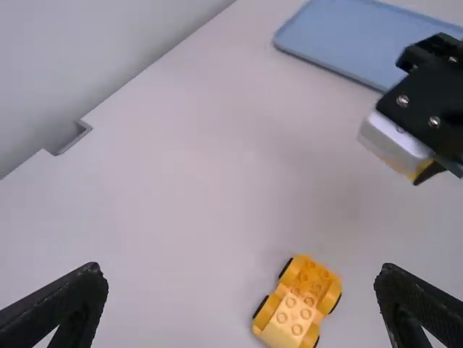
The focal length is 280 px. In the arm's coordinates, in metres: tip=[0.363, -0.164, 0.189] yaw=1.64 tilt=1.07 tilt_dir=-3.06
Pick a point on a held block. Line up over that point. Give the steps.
Held block: at (398, 148)
Spot straight below the gripper: (243, 342)
Gap right in the picture ≈ 0.090 m
Gap up in the picture ≈ 0.077 m
Picture right, in the arm's axes = (cos(yaw), sin(yaw)) = (cos(1.64), sin(1.64)) = (-0.069, 0.998)
Picture up, in the arm's axes = (-sin(yaw), cos(yaw)) = (-0.998, -0.069)
Move = gap right × picture right + gap up × picture up = 0.090 × (-0.069, 0.998) + 0.077 × (-0.998, -0.069) = (-0.083, 0.085) m
Target = tip + move = (0.363, -0.164) + (-0.083, 0.085) = (0.280, -0.079) m
Distance to move = √((-0.083)² + 0.085²) = 0.119 m
Already lined up (within 0.02 m)? 0.119 ≥ 0.02, so no
